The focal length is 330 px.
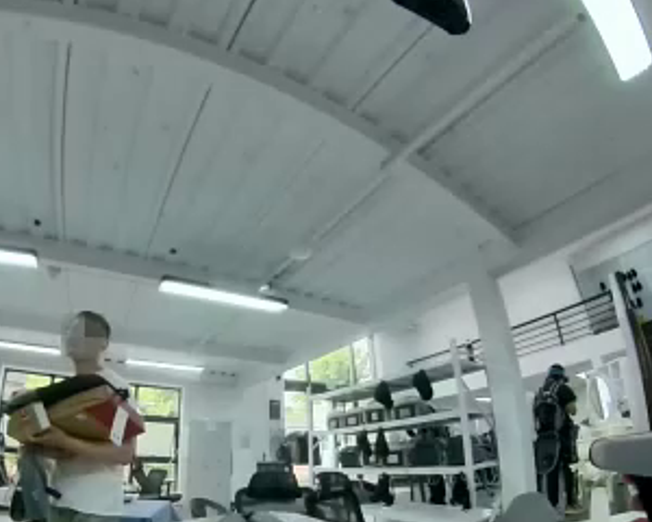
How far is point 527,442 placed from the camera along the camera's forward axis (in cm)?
245.1

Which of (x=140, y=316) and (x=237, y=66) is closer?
(x=237, y=66)

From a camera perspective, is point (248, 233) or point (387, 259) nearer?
point (248, 233)

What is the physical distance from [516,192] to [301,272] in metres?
2.03

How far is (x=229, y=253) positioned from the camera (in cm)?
291.1

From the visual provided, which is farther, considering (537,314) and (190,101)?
(537,314)

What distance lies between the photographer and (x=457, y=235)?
3.02 metres

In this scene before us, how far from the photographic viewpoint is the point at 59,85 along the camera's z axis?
1.38m

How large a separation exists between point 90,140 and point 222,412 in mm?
5309

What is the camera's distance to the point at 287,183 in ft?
7.61

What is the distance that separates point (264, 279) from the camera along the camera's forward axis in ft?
11.07

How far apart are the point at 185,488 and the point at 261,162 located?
5630mm

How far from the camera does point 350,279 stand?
3550 millimetres

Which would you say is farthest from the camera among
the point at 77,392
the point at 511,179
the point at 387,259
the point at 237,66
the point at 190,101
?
the point at 387,259

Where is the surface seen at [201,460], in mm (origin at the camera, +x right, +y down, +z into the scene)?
(-2228, 3637, 4979)

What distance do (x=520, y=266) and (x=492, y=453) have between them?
5.624 ft

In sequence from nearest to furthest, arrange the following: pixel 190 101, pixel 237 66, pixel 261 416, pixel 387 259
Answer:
1. pixel 237 66
2. pixel 190 101
3. pixel 387 259
4. pixel 261 416

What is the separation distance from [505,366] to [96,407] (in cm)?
304.7

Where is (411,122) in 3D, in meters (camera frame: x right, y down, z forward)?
(0.522, -0.830, 2.010)

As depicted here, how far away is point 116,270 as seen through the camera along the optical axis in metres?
2.52

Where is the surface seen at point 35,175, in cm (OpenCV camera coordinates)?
(-192.8, -72.1, 176.5)

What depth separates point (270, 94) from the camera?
1.56 m

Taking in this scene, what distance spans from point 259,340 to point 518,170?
12.900ft
